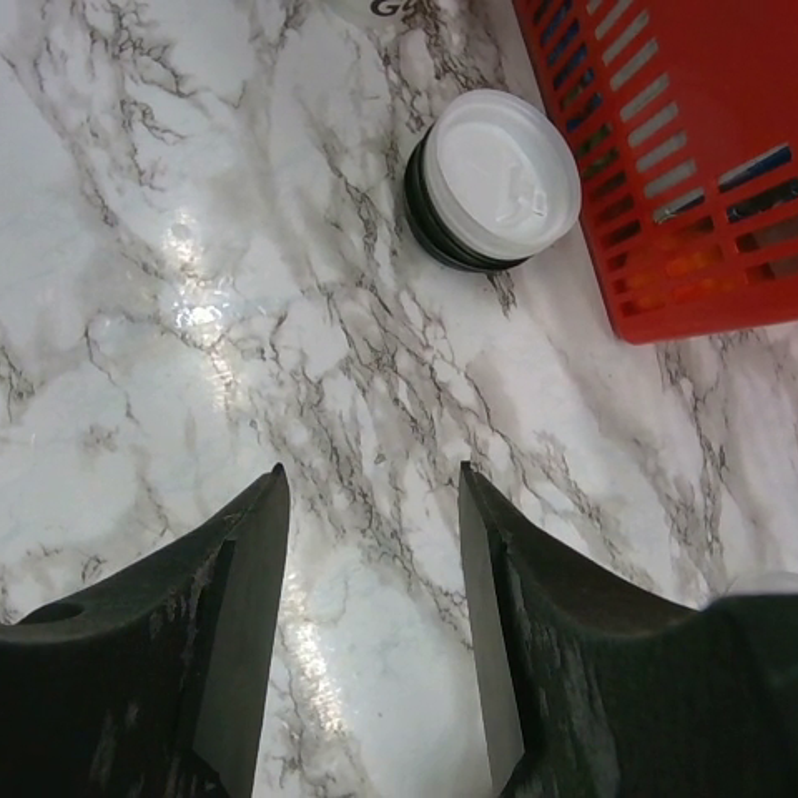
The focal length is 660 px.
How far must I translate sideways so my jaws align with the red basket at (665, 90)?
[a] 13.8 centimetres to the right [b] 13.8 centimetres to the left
a
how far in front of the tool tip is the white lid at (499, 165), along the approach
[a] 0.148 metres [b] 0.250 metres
b
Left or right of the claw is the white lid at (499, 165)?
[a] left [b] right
b
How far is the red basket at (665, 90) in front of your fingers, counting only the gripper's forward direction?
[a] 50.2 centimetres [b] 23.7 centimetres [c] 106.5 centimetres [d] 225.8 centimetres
b
